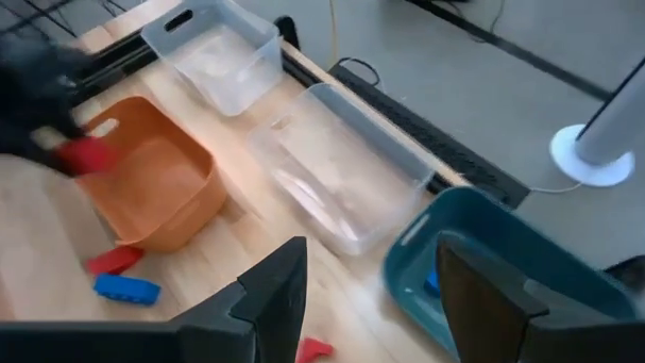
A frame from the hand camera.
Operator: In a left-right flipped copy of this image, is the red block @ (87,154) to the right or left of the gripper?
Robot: Right
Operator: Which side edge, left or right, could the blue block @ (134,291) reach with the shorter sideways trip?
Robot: Left
